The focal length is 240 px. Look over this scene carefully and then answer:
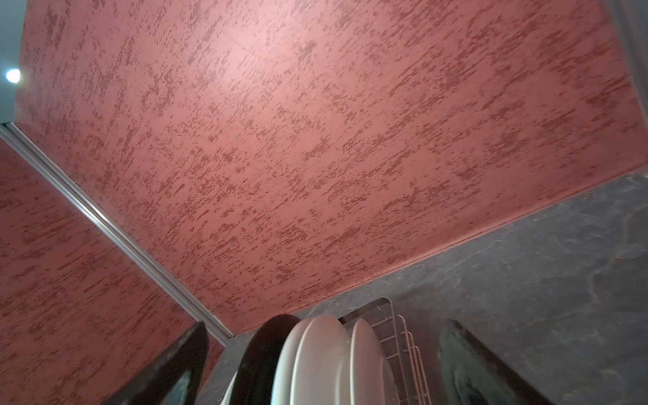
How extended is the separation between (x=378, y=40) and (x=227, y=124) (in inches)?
13.40

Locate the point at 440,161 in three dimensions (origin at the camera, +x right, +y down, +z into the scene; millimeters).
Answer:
(221, -73, 459)

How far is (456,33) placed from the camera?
36.9cm

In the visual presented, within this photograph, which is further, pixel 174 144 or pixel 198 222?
pixel 198 222

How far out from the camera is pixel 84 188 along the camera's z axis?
29.72 inches

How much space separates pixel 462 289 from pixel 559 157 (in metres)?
0.267

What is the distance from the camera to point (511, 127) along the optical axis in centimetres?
40.9

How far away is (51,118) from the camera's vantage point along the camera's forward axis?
646 mm

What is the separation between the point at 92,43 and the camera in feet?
1.668

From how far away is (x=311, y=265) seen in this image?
2.178 feet

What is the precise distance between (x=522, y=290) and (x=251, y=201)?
0.548m

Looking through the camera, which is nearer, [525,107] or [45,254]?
[525,107]

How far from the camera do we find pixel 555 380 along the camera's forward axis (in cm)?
26.4

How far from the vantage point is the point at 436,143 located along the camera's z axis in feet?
1.464

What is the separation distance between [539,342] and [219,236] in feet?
2.279

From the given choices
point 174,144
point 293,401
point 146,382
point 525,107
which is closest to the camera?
point 146,382

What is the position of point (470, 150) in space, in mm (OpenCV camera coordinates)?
(265, -88, 439)

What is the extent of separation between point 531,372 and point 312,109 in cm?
47.6

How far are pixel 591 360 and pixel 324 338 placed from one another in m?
0.280

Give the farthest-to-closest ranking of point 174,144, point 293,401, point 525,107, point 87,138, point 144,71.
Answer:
1. point 87,138
2. point 174,144
3. point 144,71
4. point 525,107
5. point 293,401

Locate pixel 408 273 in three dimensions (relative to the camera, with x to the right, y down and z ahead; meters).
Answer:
(0.186, 0.145, 0.534)

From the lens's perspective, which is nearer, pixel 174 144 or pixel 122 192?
pixel 174 144

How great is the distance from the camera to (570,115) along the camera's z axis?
1.261ft
